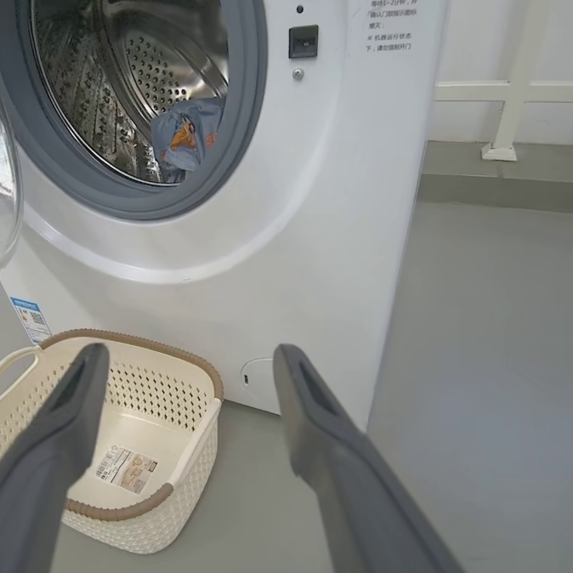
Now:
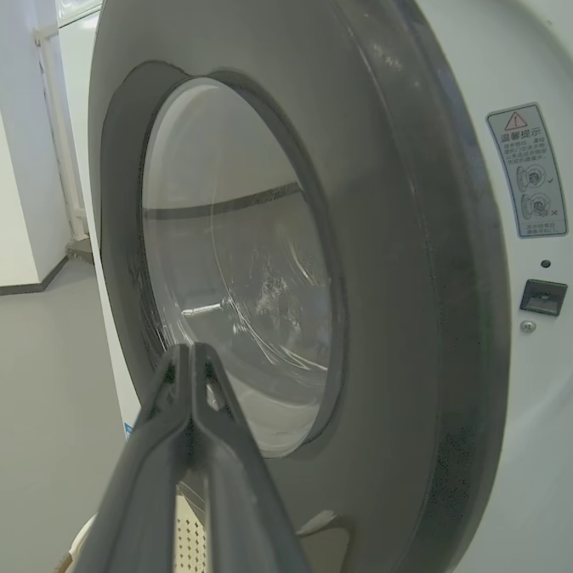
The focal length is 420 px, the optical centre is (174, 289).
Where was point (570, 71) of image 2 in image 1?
out of view
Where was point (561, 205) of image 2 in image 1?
out of view
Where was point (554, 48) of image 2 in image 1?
out of view
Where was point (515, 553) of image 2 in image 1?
[322, 274]
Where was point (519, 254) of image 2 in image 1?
[280, 6]
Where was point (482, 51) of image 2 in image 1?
out of view
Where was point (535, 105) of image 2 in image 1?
out of view
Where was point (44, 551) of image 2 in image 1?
out of view
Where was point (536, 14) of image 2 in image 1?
out of view
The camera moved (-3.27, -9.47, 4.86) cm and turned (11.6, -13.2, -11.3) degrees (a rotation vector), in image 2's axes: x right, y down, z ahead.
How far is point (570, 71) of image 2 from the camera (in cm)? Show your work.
Same point in image 1: out of view, so can't triangulate
Depth by eye ~ 20.2 cm
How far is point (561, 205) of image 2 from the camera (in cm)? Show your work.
Same point in image 1: out of view, so can't triangulate
Depth by eye ~ 22.7 cm
